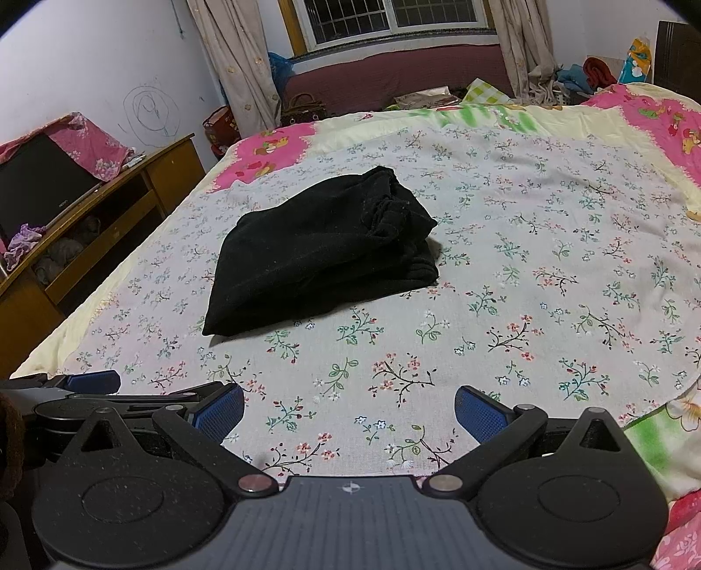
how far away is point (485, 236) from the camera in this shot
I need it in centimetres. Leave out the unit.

36.8

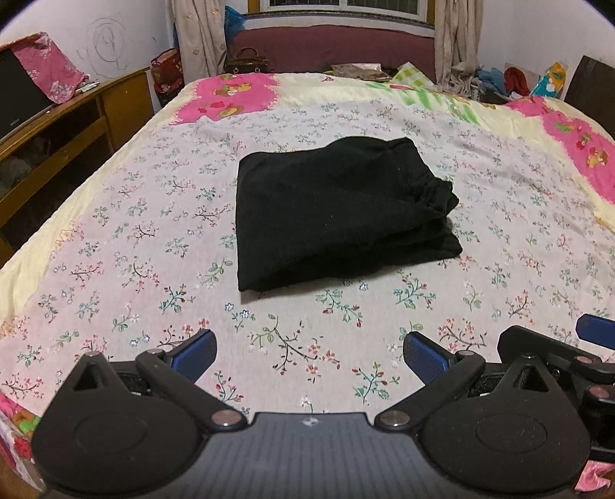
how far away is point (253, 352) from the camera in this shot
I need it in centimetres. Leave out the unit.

23.2

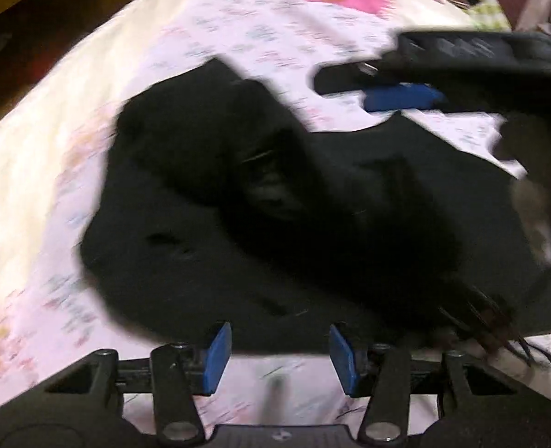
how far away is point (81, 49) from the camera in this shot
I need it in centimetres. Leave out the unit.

29.8

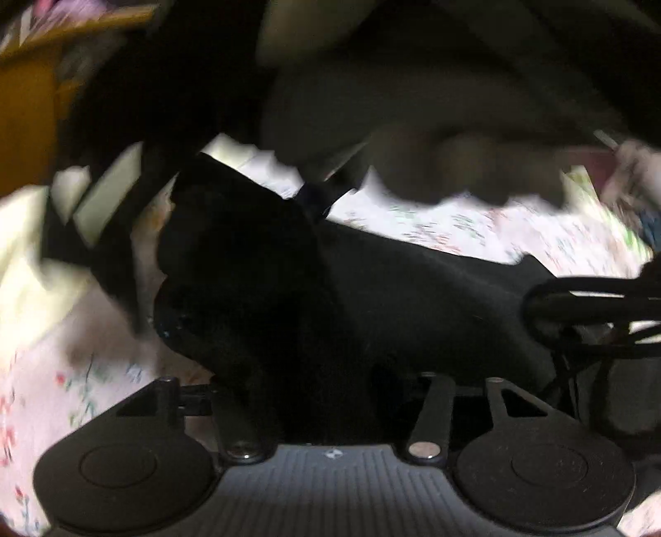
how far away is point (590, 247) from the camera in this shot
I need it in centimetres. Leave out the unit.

41.2

